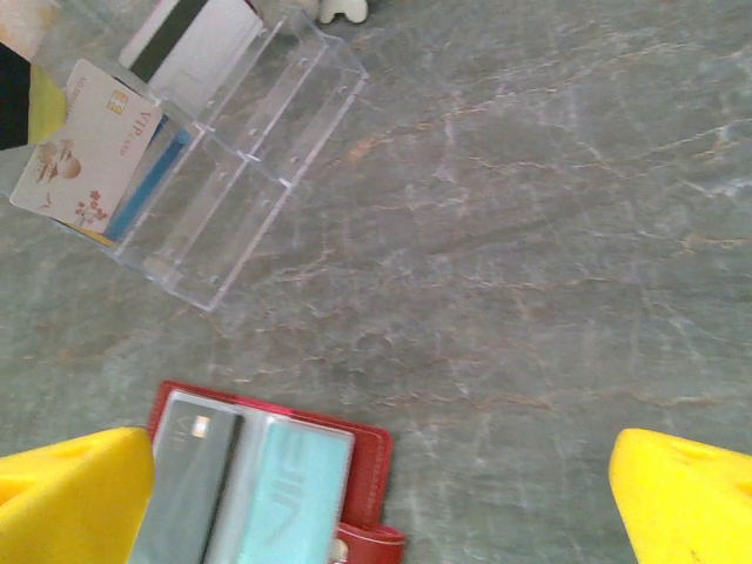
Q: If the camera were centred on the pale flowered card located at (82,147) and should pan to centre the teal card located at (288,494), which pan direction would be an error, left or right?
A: Left.
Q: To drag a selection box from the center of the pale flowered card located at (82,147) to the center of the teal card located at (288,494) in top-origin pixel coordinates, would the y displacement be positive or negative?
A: Positive.
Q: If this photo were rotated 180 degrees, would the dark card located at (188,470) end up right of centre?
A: Yes.
